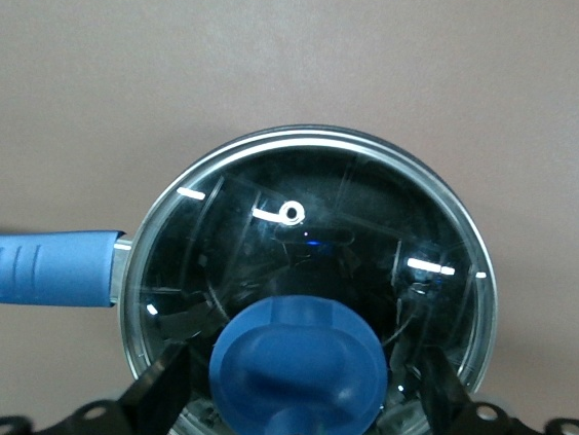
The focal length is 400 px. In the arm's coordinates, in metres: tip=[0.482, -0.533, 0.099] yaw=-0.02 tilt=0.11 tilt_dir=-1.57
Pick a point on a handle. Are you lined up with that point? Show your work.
Handle: pixel (63, 269)
Going straight down, the gripper lands at: (306, 353)
Offset right in the image: about -0.115 m
Offset up in the image: about 0.029 m
Image right, in the arm's axes = (cos(yaw), sin(yaw)) = (cos(-0.02), sin(-0.02)) = (1.000, -0.020)
Image up, in the arm's axes = (-sin(yaw), cos(yaw)) = (0.020, 1.000)
Move = offset right * image right + offset up * image up = -0.115 * (1.000, -0.020) + 0.029 * (0.020, 1.000) = (-0.114, 0.031) m
New position = tip + move = (0.482, -0.533) + (-0.114, 0.031) = (0.368, -0.502) m
Distance to move = sqrt((-0.114)^2 + 0.031^2) = 0.118 m
Lined up (within 0.02 m)? 0.118 >= 0.02, so no
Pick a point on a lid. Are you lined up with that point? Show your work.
Lid: pixel (324, 213)
Going straight down, the gripper lands at: (306, 353)
Offset right in the image: about 0.008 m
Offset up in the image: about 0.055 m
Image right, in the arm's axes = (cos(yaw), sin(yaw)) = (cos(-0.02), sin(-0.02)) = (1.000, -0.020)
Image up, in the arm's axes = (-sin(yaw), cos(yaw)) = (0.020, 1.000)
Move = offset right * image right + offset up * image up = 0.008 * (1.000, -0.020) + 0.055 * (0.020, 1.000) = (0.009, 0.055) m
New position = tip + move = (0.482, -0.533) + (0.009, 0.055) = (0.491, -0.478) m
Distance to move = sqrt(0.009^2 + 0.055^2) = 0.056 m
Lined up (within 0.02 m)? 0.056 >= 0.02, so no
